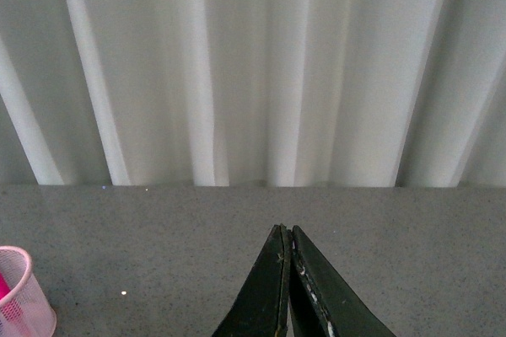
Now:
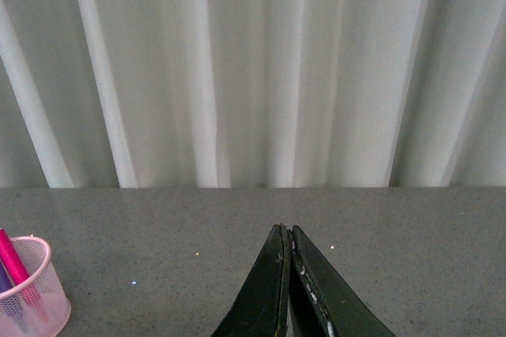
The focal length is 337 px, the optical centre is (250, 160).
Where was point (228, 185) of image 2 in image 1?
[227, 183]
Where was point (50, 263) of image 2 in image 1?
[32, 275]
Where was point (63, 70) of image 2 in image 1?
[50, 60]
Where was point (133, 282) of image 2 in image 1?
[124, 291]
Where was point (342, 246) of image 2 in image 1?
[346, 252]
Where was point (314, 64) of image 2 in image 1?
[320, 57]
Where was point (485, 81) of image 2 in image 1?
[502, 77]
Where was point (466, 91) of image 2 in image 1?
[482, 88]
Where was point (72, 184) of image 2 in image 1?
[62, 181]
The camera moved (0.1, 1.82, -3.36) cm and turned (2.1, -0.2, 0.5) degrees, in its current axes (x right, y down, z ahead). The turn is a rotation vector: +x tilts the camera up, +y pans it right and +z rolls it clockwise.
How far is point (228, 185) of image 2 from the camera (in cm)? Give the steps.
Same point in image 1: (227, 183)
Lens distortion: small
Without the rotation = (227, 183) rotated by (-2.1, 0.2, -0.5) degrees = (228, 196)
Shift in y = 196 − 185 = 11 px
Pixels from centre = 196 − 160 = 36 px
Depth = (focal length × move down − pixels from centre × move ahead) / shift = (337 × 1.82 − 36 × (-3.36)) / 11 = (613.34 − (-120.96)) / 11 = 734.3 / 11 = 66.8 cm
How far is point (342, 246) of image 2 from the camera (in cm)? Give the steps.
Same point in image 1: (346, 252)
Lens distortion: small
Without the rotation = (346, 252) rotated by (-2.1, 0.2, -0.5) degrees = (349, 265)
Shift in y = 265 − 246 = 19 px
Pixels from centre = 265 − 160 = 105 px
Depth = (focal length × move down − pixels from centre × move ahead) / shift = (337 × 1.82 − 105 × (-3.36)) / 19 = (613.34 − (-352.8)) / 19 = 966.14 / 19 = 50.8 cm
